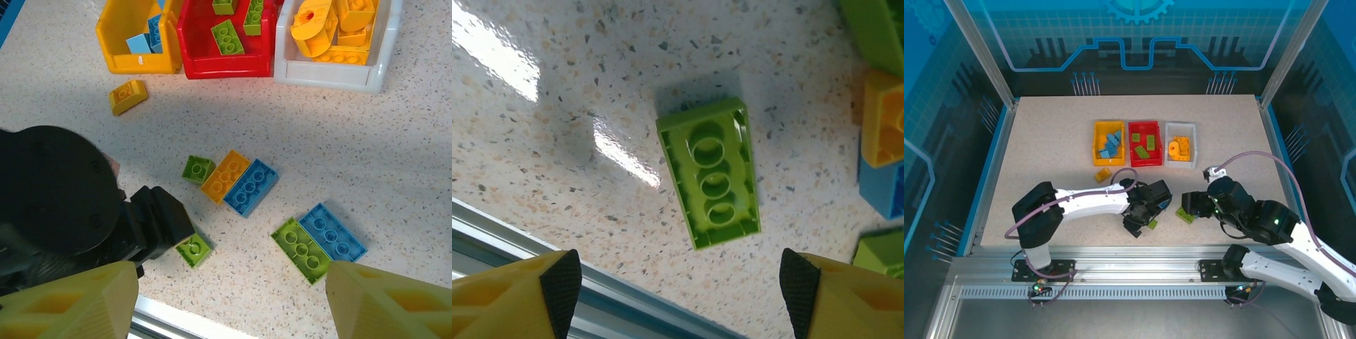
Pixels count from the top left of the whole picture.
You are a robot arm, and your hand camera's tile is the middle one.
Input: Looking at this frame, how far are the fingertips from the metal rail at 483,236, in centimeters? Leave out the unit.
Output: 10.1
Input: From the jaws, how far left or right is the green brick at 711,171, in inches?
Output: right by 0.4
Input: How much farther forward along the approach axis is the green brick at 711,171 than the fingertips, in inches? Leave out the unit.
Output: 1.2
